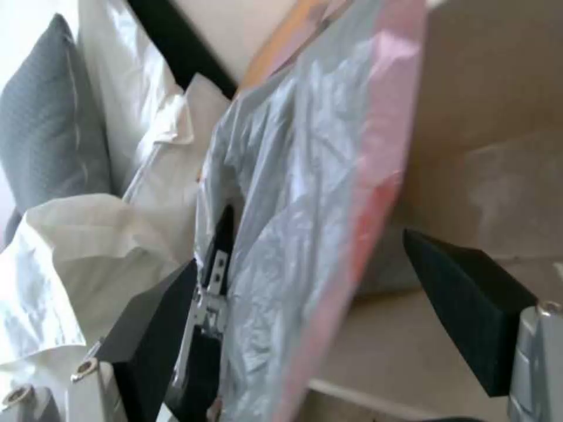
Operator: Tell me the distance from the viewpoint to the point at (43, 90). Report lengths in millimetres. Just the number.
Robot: 585
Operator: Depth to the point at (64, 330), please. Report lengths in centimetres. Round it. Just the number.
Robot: 38
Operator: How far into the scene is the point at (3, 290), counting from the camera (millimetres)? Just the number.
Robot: 376
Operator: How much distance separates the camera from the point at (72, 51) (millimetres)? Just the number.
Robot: 610
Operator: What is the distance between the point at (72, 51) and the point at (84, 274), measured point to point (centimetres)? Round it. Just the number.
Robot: 43
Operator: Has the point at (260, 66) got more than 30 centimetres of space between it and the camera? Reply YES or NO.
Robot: YES
